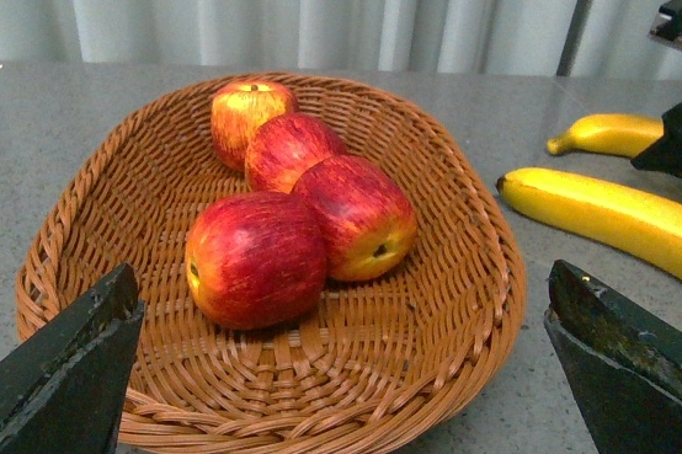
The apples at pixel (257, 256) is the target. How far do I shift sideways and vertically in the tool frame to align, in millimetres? left 24 mm, down 81 mm
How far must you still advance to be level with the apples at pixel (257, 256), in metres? 0.10 m
